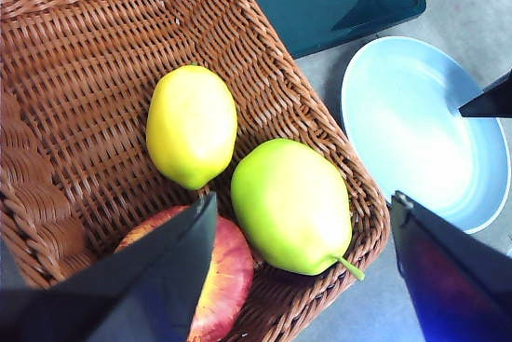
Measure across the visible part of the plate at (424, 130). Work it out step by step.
Actual size ≈ 20.0 cm
Opposite edges: (370, 42), (485, 226)
Size in the image = sqrt((485 - 370)^2 + (226 - 42)^2) = 217 px
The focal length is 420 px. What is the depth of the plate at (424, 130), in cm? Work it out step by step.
Distance = focal length * actual size / size in the image = 420 * 20.0 / 217 = 38.7 cm
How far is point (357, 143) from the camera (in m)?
0.382
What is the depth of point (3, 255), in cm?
23.5
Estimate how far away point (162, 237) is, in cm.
8.3
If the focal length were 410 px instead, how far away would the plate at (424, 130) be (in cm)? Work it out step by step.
Distance = focal length * actual size / size in the image = 410 * 20.0 / 217 = 37.8 cm
